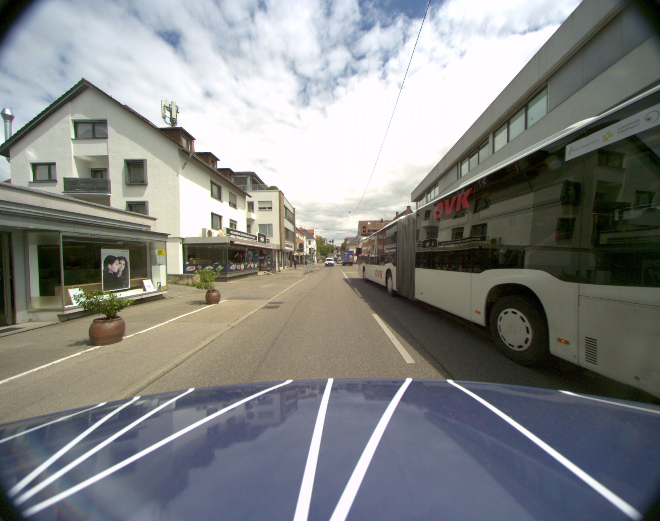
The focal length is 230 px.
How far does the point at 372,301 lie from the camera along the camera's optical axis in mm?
8926

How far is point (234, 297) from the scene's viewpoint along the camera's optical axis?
10.1 metres

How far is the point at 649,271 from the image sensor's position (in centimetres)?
203

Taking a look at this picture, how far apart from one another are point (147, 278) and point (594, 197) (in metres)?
12.5

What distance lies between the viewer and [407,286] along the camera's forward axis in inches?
283

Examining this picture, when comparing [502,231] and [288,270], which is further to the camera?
[288,270]

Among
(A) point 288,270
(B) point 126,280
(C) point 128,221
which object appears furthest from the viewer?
(A) point 288,270

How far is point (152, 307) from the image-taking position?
7.96m

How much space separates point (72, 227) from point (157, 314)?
2.99 meters

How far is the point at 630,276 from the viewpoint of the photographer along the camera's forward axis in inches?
81.5

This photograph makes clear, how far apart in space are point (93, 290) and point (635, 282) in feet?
35.1

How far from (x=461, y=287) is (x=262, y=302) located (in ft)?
23.3

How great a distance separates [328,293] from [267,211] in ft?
76.8

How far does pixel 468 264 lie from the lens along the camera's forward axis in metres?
6.90

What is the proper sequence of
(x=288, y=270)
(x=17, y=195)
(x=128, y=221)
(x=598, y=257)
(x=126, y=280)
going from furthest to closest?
(x=288, y=270)
(x=128, y=221)
(x=126, y=280)
(x=17, y=195)
(x=598, y=257)

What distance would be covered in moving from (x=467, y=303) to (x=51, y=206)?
993 cm

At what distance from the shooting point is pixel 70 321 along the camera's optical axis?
5.83 meters

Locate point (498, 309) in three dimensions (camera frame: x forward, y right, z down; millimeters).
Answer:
(3429, 2477, 685)

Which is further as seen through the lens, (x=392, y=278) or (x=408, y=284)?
(x=392, y=278)

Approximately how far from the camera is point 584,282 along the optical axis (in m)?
2.50

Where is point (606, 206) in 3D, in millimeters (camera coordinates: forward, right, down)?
(2154, 2554, -521)

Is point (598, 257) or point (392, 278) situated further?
point (392, 278)

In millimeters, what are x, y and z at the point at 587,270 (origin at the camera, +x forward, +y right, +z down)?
(2411, 2669, 71)
